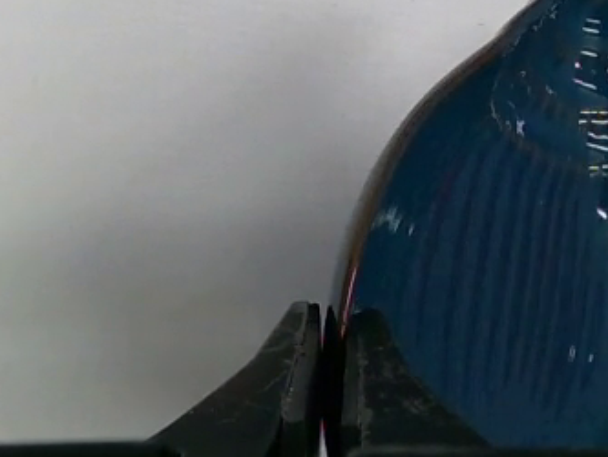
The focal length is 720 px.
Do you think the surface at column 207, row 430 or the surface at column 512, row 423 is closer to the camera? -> the surface at column 207, row 430
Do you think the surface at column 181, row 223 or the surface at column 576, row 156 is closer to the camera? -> the surface at column 576, row 156
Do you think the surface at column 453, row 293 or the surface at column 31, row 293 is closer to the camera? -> the surface at column 453, row 293
